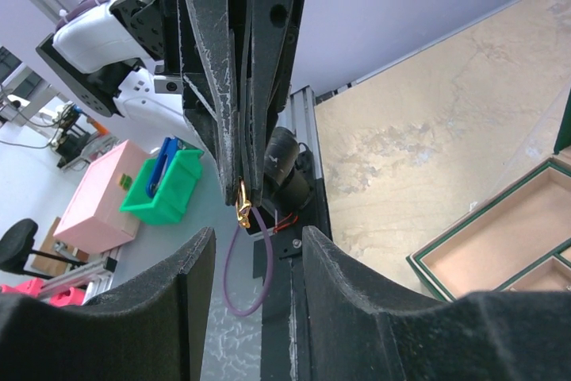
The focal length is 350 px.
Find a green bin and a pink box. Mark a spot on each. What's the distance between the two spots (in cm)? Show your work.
Green bin: at (158, 210), depth ≈ 68.0 cm
Pink box: at (95, 228), depth ≈ 74.1 cm
Gap across the image ≈ 16.0 cm
Depth gap = 74.1 - 68.0 = 6.1 cm
Distance = sqrt(gap across the image^2 + depth gap^2) = sqrt(16.0^2 + 6.1^2) = 17.1 cm
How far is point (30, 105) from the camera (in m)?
1.061
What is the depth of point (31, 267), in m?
2.356
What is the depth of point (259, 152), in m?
0.145
